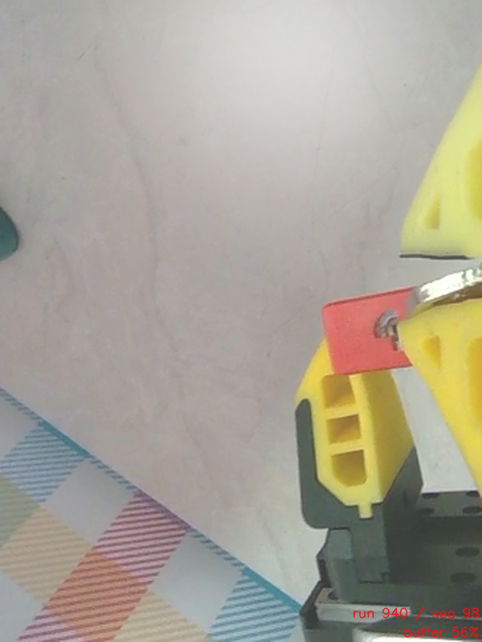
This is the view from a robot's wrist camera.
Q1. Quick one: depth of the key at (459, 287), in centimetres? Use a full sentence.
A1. Measured from the camera, the key at (459, 287) is 7.9 cm away.

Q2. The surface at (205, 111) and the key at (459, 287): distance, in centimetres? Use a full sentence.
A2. Measured point to point, the surface at (205, 111) and the key at (459, 287) are 34.0 cm apart.

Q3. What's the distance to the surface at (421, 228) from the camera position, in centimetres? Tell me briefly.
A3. The surface at (421, 228) is at a depth of 8.3 cm.

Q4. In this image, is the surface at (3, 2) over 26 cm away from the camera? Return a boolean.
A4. True

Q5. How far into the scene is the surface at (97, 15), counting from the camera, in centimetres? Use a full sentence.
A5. The camera's distance to the surface at (97, 15) comes out to 38.3 cm.

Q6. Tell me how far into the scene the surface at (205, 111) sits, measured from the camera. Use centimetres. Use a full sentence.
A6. The estimated depth of the surface at (205, 111) from the camera is 38.4 cm.

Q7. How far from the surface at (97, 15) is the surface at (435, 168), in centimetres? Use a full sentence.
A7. The actual distance between the surface at (435, 168) and the surface at (97, 15) is close to 38.2 cm.

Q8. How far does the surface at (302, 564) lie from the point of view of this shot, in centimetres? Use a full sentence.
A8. Relative to the camera, the surface at (302, 564) sits at a depth of 64.5 cm.

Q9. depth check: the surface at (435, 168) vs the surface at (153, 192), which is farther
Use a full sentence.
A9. Measured from the camera, the farther of the surface at (435, 168) and the surface at (153, 192) is the surface at (153, 192).

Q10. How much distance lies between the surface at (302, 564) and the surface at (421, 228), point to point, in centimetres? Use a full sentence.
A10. As the crow flies, the surface at (302, 564) to the surface at (421, 228) is 62.9 cm.

